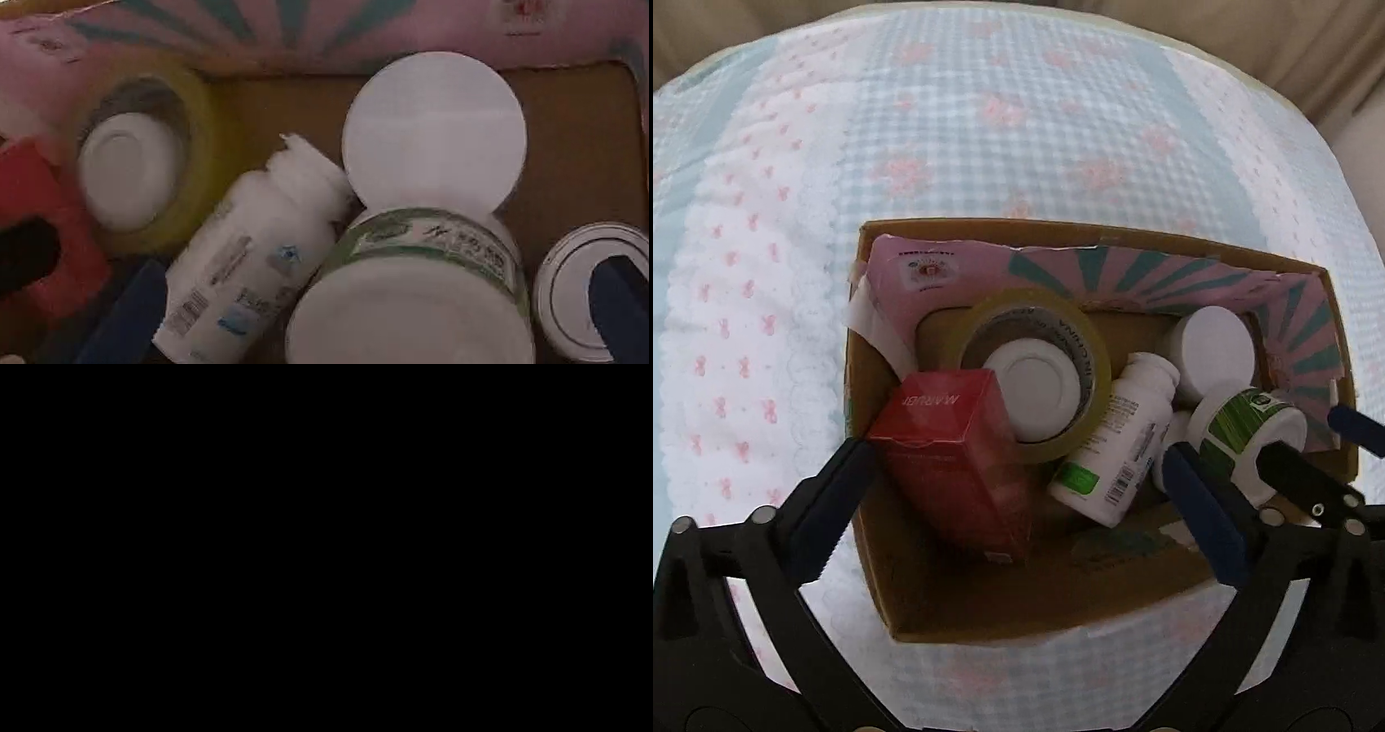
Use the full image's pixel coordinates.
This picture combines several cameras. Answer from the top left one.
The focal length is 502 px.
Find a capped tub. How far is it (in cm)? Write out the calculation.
Location: (436, 125)
Edge pixels: (343, 125), (527, 144)
Size in the image = √((527 - 343)² + (144 - 125)²) = 185 px
True size ≈ 6.3 cm
Depth = focal length × true size / size in the image = 502 × 6.3 / 185 = 17.1 cm
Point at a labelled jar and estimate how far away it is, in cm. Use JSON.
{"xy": [415, 343], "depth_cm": 11.6}
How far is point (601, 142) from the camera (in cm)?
19.7
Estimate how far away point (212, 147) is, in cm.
19.6
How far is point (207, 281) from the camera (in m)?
0.168
